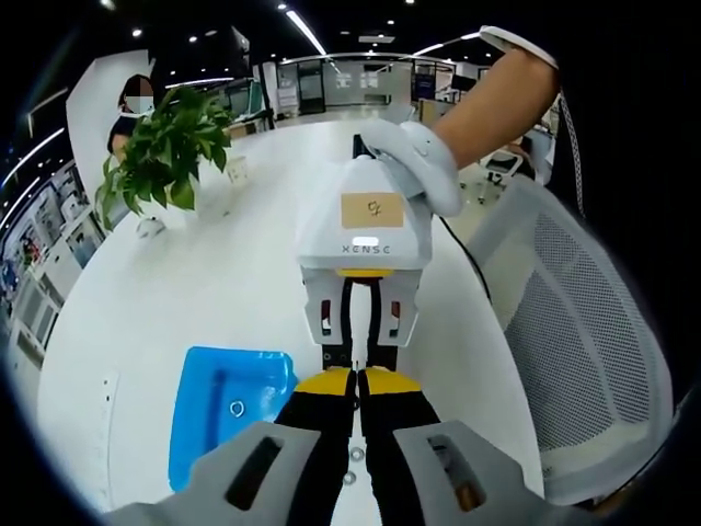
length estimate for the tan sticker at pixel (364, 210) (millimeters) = 26
